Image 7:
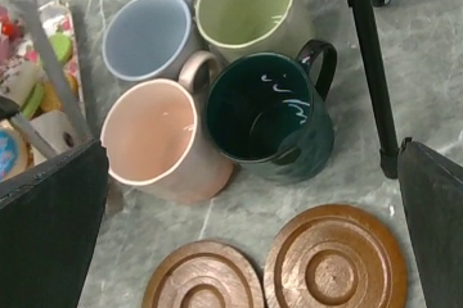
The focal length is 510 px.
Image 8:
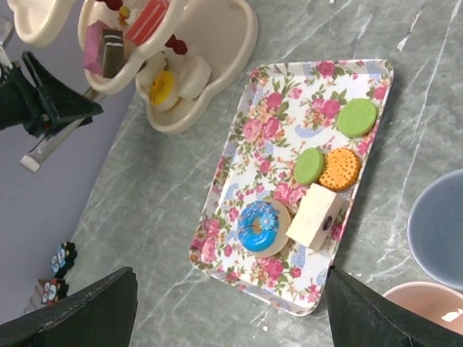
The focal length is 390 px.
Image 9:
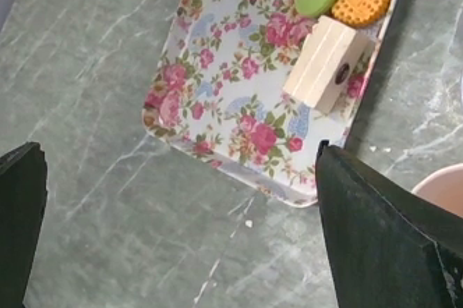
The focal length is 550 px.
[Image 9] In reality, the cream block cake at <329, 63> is 1.5 inches wide.
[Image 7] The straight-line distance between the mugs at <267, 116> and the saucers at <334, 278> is 5.7 inches.
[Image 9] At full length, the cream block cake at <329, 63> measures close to 2.5 inches.
